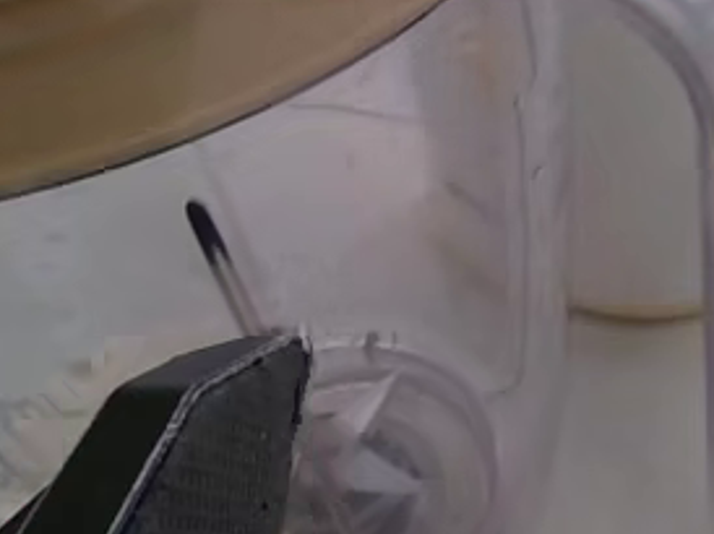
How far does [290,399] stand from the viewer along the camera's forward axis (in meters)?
0.096

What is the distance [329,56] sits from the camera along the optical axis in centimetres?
9.9

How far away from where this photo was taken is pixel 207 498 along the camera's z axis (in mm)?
77

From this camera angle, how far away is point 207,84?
0.311ft

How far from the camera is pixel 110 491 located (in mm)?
69

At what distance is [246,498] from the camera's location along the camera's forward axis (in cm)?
8.5

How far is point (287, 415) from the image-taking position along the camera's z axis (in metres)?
0.096

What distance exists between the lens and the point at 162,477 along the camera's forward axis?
0.071 metres

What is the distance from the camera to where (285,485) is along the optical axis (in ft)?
0.311
